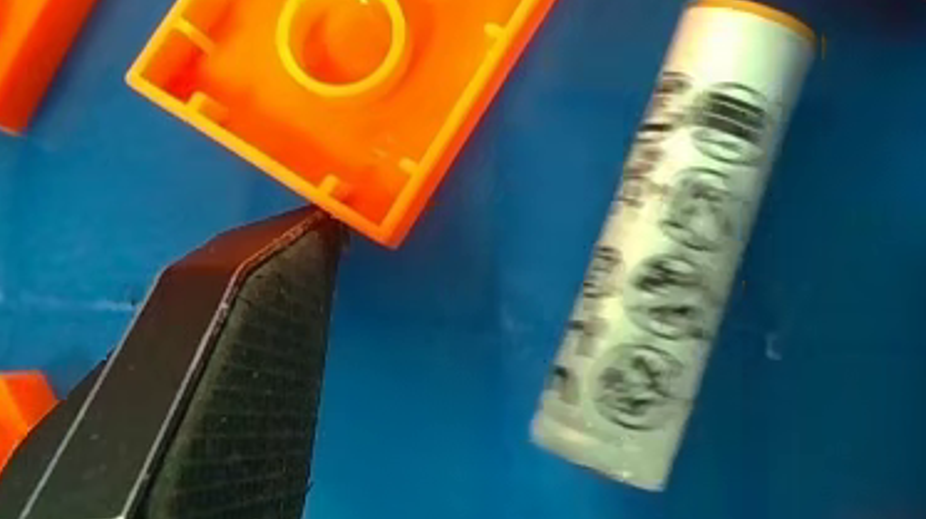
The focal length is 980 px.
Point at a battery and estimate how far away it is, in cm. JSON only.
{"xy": [666, 259], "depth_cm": 9.2}
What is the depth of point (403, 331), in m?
0.104
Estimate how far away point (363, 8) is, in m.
0.096
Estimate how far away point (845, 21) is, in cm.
10.7
